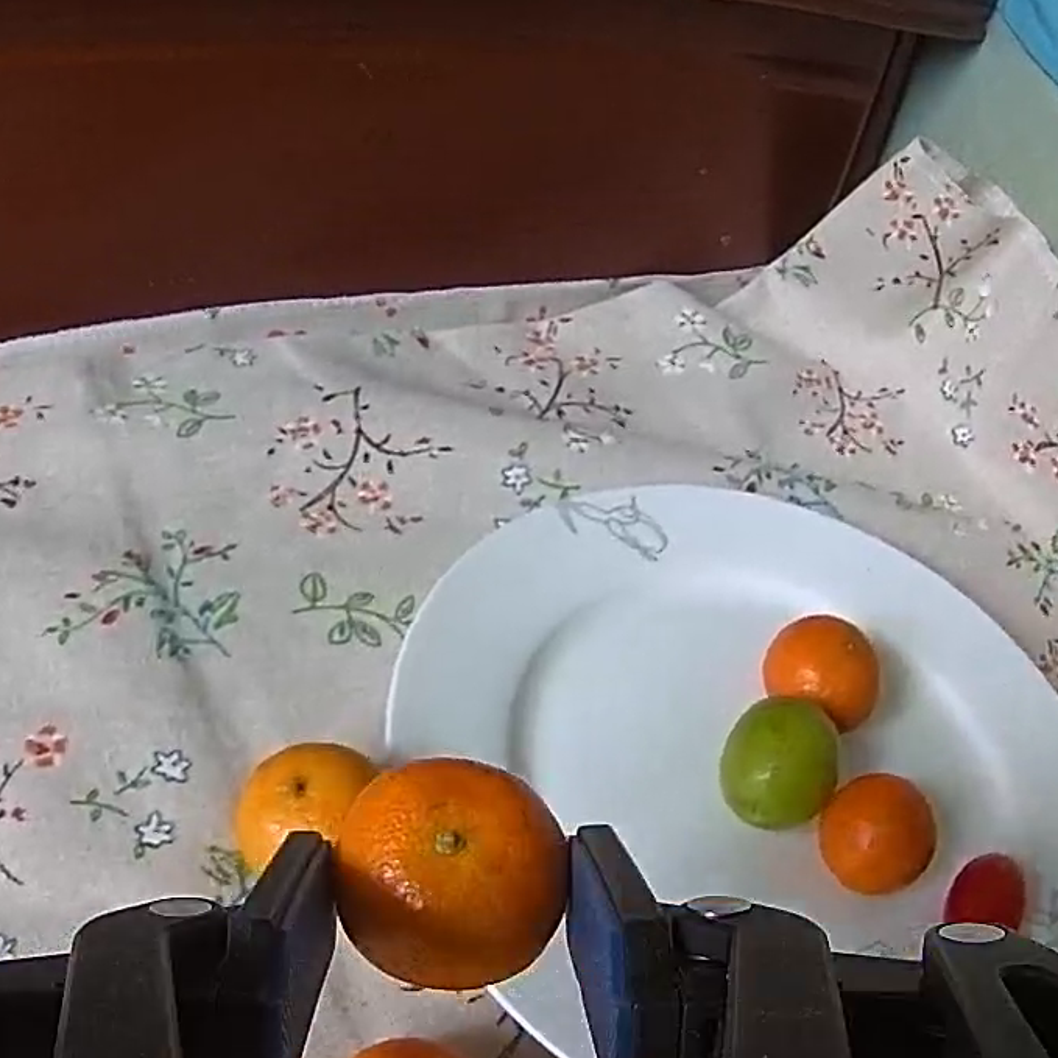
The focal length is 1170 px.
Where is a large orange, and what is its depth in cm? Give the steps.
Pixel: (304, 784)
Edge pixels: (234, 825), (372, 767)
Apparent size = sqrt((372 - 234)^2 + (825 - 767)^2) = 150 px
True size ≈ 3.2 cm
Distance = focal length * true size / apparent size = 1170 * 3.2 / 150 = 25.0 cm
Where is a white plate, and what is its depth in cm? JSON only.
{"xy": [591, 644], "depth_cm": 31.0}
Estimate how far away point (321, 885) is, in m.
0.137
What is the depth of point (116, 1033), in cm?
8.0
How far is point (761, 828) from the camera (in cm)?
27.3
